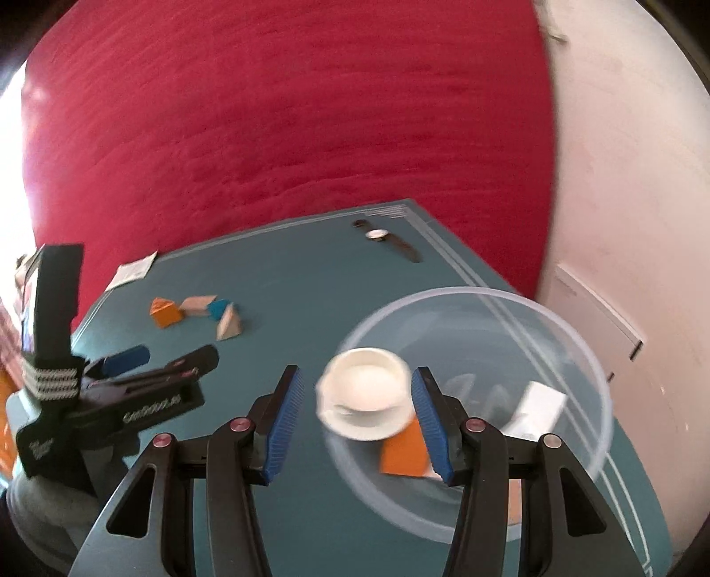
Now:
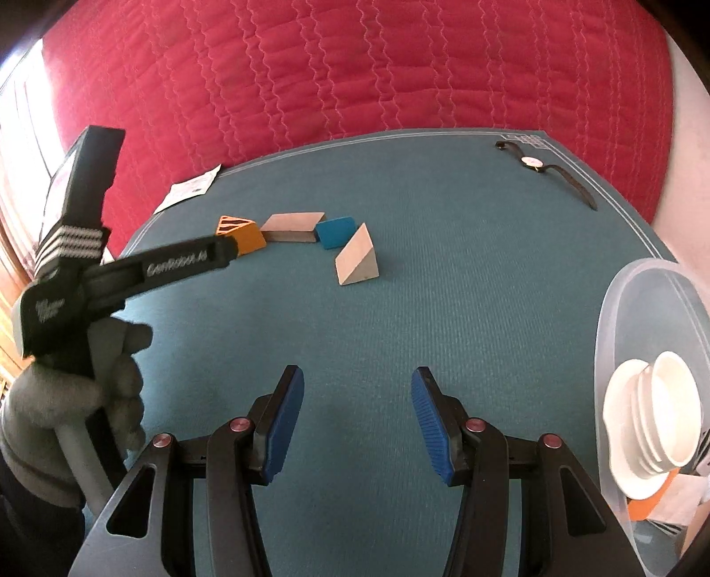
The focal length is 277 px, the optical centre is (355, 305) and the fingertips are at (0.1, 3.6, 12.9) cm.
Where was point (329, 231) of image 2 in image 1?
[216, 308]
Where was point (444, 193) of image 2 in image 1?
[301, 270]
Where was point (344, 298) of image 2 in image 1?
[218, 350]
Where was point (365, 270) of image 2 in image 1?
[231, 331]
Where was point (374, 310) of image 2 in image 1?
[234, 352]
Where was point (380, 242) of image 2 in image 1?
[246, 312]
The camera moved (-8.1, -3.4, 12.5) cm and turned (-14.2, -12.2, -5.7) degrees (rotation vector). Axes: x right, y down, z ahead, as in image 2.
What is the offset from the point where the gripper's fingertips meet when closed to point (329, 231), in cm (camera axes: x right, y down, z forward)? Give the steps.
Same point in image 1: (216, 308)
Lens distortion: too large to triangulate
Estimated depth: about 21.0 cm
Right of the camera: about -2.0 cm
Down from the camera: about -5.8 cm
Offset = (right, down, depth) - fingertips = (-2.0, -5.8, 21.0) - (0.1, 3.6, 12.9) = (-2.1, -9.4, 8.1) cm
Between the fingers? no
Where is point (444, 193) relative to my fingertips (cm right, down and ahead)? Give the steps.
Same point in image 1: (301, 270)
Lens distortion: too large to triangulate
Estimated depth: about 24.8 cm
Right of the camera: about 8.9 cm
Down from the camera: about -11.1 cm
Offset = (right, down, depth) - fingertips = (8.9, -11.1, 24.8) - (0.1, 3.6, 12.9) = (8.8, -14.7, 11.9) cm
Between the fingers? no
